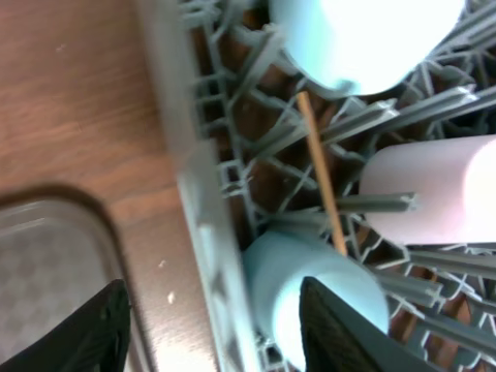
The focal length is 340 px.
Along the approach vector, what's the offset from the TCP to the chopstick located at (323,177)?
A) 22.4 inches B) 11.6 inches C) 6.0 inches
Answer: C)
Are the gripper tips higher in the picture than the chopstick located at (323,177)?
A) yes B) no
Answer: B)
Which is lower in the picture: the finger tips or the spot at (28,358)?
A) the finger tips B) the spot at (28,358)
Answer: B)
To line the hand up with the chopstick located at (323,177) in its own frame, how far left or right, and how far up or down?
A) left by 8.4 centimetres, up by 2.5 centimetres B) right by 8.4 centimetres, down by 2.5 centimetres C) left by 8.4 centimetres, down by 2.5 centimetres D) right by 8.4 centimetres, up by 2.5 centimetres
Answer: B)
